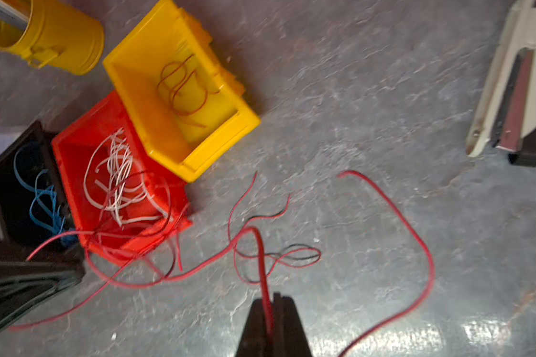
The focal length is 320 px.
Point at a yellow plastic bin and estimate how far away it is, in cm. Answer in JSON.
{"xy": [190, 112], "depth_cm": 45.1}
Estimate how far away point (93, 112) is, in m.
0.412
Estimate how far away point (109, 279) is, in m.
0.463
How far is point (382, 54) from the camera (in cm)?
37.6
